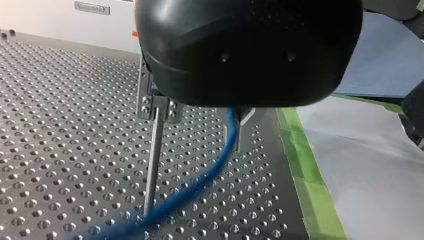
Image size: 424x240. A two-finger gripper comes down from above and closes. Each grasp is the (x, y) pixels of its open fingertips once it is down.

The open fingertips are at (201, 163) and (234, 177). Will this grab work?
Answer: Yes

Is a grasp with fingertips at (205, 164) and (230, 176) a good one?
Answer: Yes

